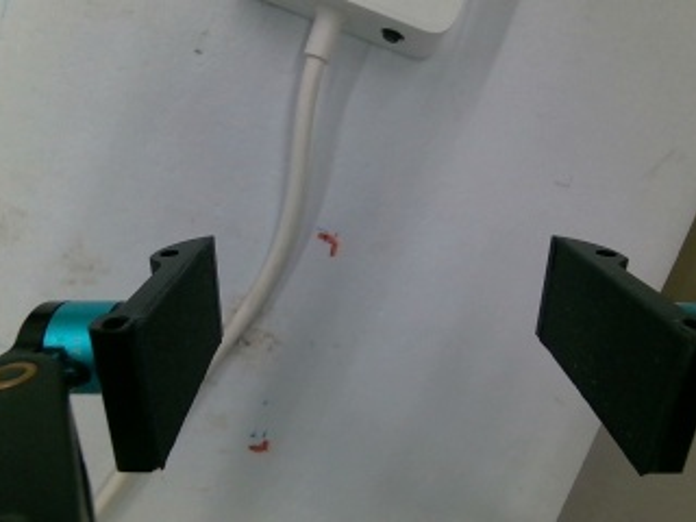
1. What depth does the camera see pixel column 272, row 66 at? Answer in a sentence.
Looking through the camera, pixel column 272, row 66 is about 19.0 centimeters away.
2. Kindly provide the distance between pixel column 196, row 214 and pixel column 303, row 185. Answer in a sentence.
distance from pixel column 196, row 214 to pixel column 303, row 185 is roughly 4.7 centimeters
3. What's the distance from my viewpoint to pixel column 303, row 185? Answer in a sentence.
Pixel column 303, row 185 sits 19.2 centimeters from the camera.
4. Which one is farther, camera-wise: pixel column 690, row 188 or pixel column 694, row 238? Answer in a sentence.
Of pixel column 690, row 188 and pixel column 694, row 238, the more remote from the camera is pixel column 694, row 238.
